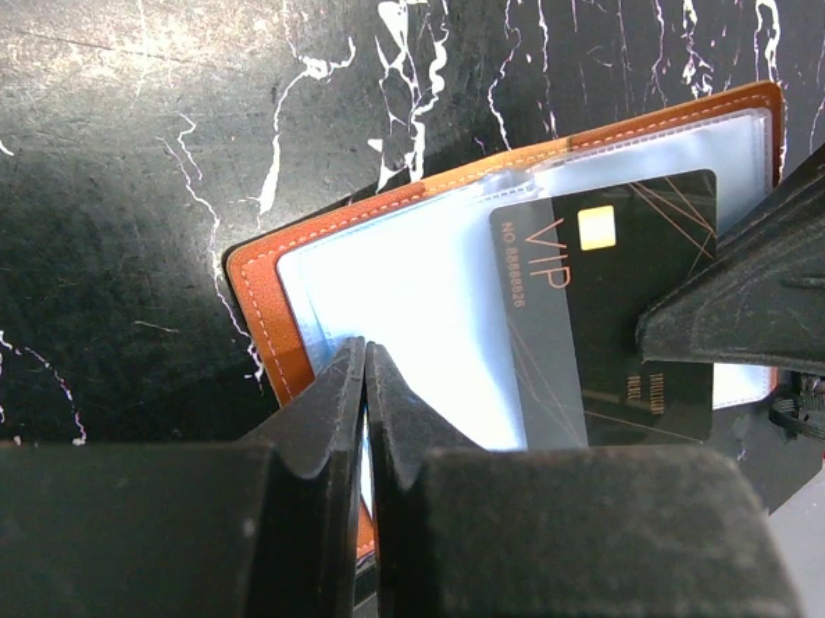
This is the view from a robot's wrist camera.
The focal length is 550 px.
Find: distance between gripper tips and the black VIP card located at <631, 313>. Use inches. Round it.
3

